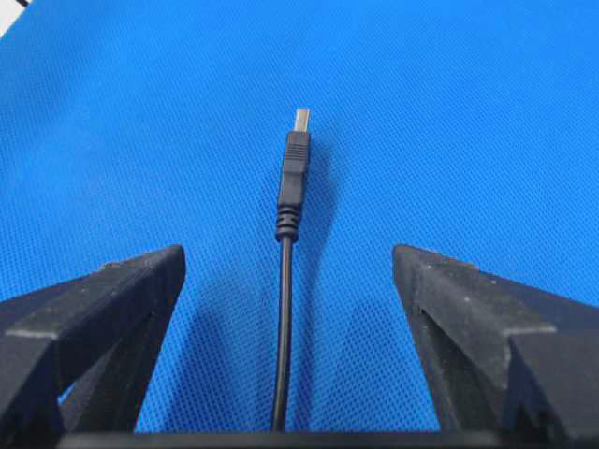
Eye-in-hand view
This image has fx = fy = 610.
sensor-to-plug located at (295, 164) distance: 17.6 cm
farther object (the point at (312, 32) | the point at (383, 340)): the point at (312, 32)
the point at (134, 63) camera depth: 21.7 cm
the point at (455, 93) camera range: 21.4 cm
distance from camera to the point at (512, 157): 20.0 cm
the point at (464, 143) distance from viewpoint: 20.2 cm
